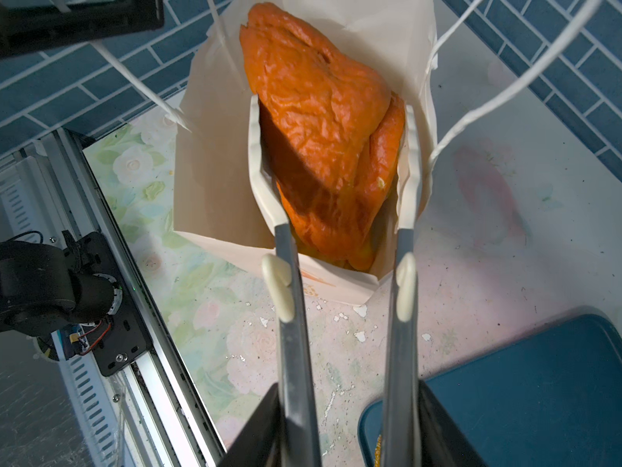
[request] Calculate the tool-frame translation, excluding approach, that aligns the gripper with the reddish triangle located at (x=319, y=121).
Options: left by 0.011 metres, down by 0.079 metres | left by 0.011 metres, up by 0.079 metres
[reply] left by 0.011 metres, up by 0.079 metres
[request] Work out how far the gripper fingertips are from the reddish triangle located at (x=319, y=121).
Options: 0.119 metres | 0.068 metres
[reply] 0.119 metres
